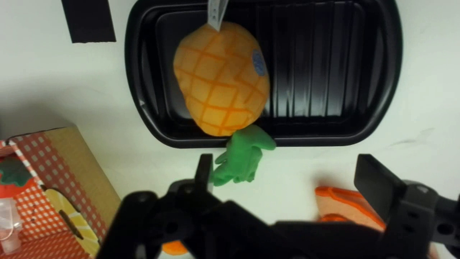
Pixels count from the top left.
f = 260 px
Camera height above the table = 289 millimetres
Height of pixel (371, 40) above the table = 24 millimetres
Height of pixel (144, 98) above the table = 30 millimetres
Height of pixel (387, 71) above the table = 37 millimetres
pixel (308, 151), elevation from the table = 0 millimetres
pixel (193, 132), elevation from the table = 21 millimetres
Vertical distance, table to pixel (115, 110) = 0 millimetres
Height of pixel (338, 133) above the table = 31 millimetres
